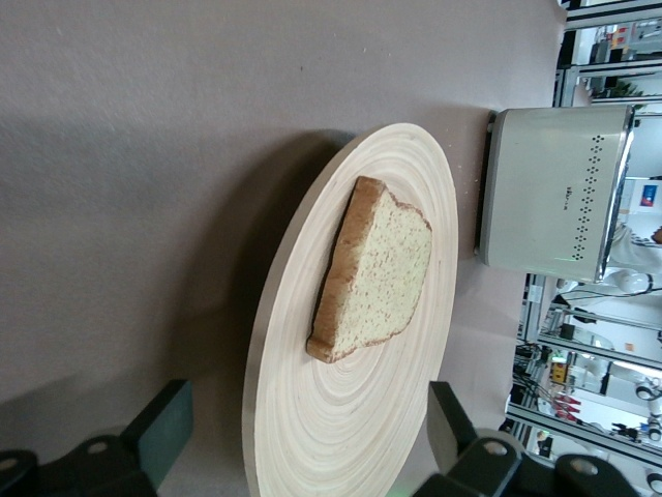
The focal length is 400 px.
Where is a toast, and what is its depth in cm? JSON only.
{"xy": [372, 274], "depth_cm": 27.0}
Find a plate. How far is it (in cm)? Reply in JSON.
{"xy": [341, 414], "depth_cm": 30.4}
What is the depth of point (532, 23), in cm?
75.4
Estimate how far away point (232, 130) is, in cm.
19.9
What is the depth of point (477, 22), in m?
0.489
